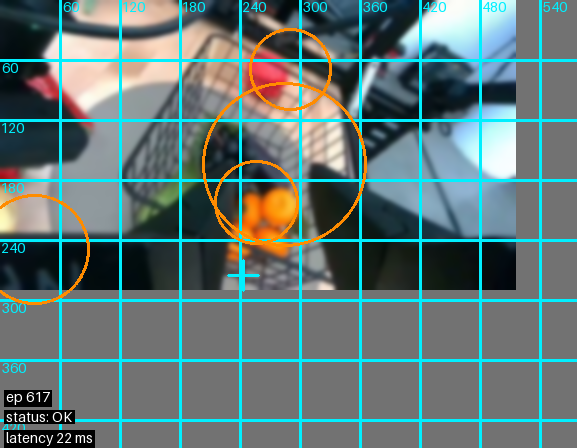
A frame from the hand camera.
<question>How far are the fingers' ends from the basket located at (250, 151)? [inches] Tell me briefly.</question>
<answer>The straight-line distance between the gripper tips and the basket located at (250, 151) is 9.0 in.</answer>
